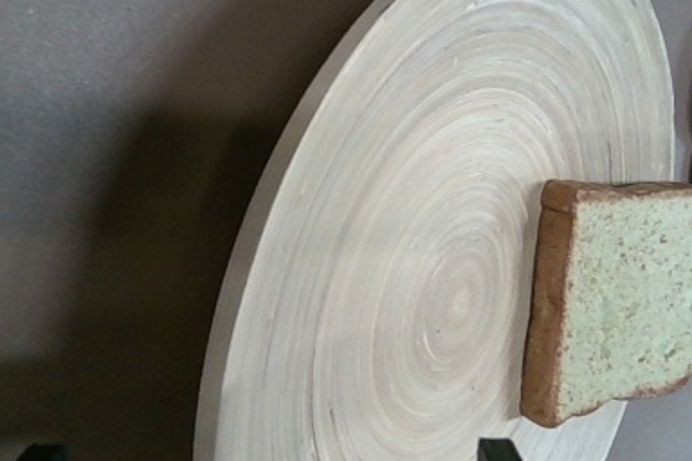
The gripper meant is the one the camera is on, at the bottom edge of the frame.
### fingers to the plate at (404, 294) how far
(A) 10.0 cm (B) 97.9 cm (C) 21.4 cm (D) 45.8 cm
A

